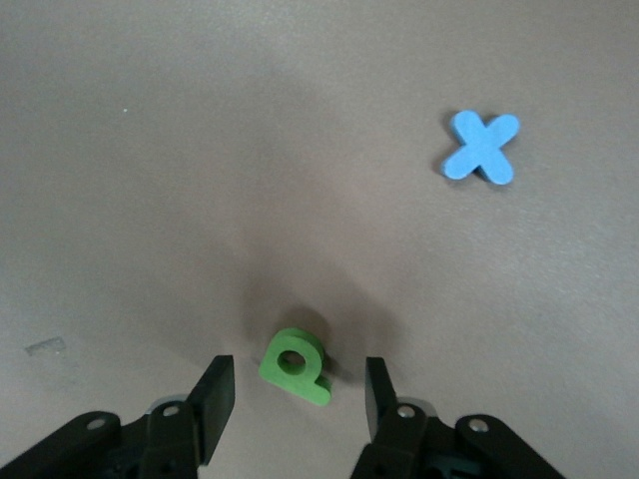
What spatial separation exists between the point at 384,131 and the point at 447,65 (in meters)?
0.03

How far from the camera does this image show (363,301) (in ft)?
0.51

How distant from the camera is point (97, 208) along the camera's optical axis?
0.16 metres

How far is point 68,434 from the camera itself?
10.2 cm

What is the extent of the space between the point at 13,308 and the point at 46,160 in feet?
0.23

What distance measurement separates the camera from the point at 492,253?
148mm

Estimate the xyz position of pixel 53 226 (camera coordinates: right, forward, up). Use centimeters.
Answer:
(-11.4, 16.3, 0.8)

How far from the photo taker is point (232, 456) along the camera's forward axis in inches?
6.90

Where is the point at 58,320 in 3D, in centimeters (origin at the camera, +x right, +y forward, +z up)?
(-11.8, 17.1, -3.4)

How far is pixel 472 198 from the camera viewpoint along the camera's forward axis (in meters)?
0.14

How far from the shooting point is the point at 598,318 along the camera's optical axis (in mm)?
148

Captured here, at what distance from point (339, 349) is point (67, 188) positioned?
5.18 inches

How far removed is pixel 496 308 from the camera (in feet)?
0.50

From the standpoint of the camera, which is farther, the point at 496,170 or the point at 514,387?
the point at 514,387

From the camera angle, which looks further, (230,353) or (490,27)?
(230,353)

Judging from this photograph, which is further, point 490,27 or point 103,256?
point 103,256

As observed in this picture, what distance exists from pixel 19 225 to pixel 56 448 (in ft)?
0.36

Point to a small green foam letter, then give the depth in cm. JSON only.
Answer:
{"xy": [295, 366], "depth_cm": 16.0}
